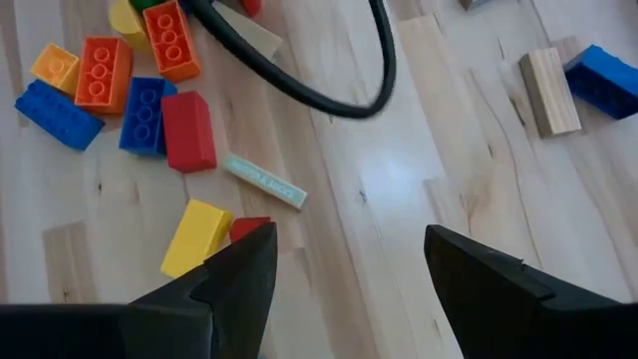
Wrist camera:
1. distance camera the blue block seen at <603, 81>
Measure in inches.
10.1 in.
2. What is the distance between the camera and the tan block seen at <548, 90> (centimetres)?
27.0 cm.
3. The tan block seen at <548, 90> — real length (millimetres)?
76 mm.
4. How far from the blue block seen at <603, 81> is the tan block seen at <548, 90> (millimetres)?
37 mm.
